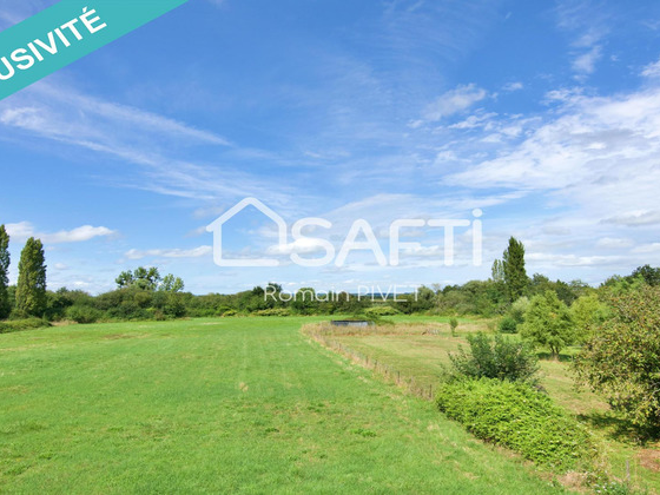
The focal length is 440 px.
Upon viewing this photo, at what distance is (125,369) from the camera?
22765mm

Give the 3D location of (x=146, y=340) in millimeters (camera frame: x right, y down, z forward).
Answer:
(-16774, 8531, 40642)

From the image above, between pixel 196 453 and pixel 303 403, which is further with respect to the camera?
pixel 303 403

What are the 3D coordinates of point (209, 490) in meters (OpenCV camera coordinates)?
(-2.15, 4.37, 7.89)

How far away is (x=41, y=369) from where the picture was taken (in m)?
22.3

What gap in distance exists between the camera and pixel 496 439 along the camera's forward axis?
10.5m

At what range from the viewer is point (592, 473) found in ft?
27.1

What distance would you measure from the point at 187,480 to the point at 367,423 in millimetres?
5819

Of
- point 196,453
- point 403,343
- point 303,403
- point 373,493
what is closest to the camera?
point 373,493

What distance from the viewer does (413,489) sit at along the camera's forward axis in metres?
8.00

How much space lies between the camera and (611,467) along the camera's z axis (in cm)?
897

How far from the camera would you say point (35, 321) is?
5898cm

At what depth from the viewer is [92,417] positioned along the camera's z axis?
1301cm

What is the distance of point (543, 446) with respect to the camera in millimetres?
9237

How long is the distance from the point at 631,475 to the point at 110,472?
419 inches

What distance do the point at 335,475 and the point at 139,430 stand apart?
236 inches

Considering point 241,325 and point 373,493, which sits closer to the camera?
point 373,493

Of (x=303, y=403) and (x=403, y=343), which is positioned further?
(x=403, y=343)

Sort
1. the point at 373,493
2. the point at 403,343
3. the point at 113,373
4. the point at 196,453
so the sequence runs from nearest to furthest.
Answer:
the point at 373,493 → the point at 196,453 → the point at 113,373 → the point at 403,343

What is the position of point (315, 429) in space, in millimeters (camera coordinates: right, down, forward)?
(-392, 5039, 12063)

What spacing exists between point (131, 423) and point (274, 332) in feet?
118

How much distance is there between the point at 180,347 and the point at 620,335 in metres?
30.7

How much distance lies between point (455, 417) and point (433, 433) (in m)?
1.55
